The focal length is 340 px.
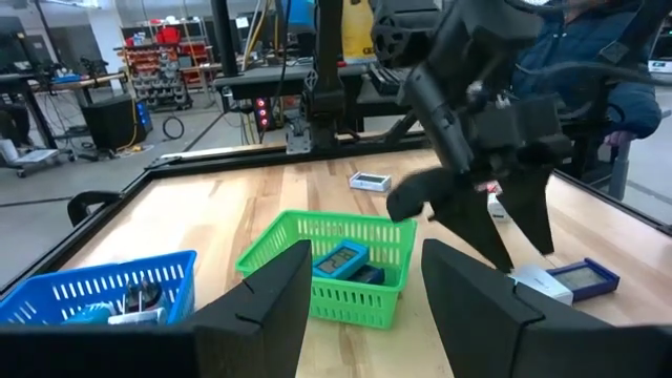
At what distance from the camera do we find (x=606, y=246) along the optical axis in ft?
1.22

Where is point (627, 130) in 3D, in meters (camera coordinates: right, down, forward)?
(0.824, -0.175, 0.962)

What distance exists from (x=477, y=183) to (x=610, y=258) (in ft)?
0.64

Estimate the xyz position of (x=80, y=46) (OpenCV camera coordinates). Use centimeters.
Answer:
(-319.7, -179.6, 415.6)

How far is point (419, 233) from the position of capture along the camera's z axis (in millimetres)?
426

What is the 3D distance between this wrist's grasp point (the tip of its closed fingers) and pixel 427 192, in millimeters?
180

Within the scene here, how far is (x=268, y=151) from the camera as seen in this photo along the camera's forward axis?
0.74 m

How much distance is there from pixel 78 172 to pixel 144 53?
1.89 m

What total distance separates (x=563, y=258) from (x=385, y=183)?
10.42 inches

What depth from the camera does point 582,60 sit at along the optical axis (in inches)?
43.99

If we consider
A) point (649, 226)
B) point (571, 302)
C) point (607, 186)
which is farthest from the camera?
point (607, 186)

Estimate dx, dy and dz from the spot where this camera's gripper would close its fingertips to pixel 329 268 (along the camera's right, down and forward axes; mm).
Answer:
(-20, 54, 218)

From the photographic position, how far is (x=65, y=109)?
159.51 inches

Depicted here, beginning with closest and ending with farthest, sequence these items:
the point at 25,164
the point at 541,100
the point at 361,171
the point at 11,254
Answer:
the point at 541,100
the point at 361,171
the point at 11,254
the point at 25,164

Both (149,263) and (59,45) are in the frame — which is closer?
(149,263)

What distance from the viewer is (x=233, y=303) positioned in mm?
64

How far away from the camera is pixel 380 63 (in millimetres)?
358

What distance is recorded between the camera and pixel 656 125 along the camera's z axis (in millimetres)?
940

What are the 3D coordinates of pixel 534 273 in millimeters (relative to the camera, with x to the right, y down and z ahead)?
(175, 73, 301)

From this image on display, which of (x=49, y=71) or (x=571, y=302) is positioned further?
(x=49, y=71)

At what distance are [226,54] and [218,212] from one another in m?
0.69

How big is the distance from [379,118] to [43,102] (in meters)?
4.39

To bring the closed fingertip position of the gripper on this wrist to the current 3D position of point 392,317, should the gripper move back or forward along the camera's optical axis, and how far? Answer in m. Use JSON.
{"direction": "forward", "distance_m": 0.168}

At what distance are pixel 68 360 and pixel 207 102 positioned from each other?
563.5 centimetres

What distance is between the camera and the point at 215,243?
1.475ft

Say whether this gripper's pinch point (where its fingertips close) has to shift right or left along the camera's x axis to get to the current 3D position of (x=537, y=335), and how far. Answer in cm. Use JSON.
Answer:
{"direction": "right", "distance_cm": 2.2}
